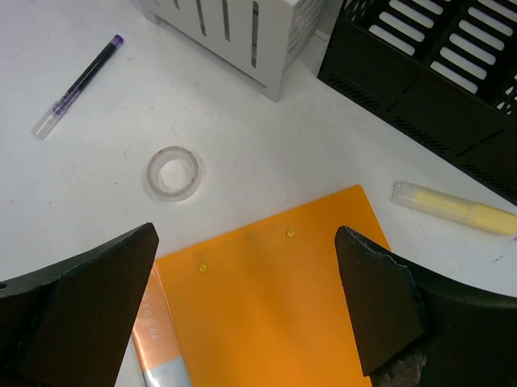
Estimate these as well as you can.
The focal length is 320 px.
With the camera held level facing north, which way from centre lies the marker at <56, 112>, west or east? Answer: west
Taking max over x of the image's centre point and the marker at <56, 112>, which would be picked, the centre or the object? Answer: the centre
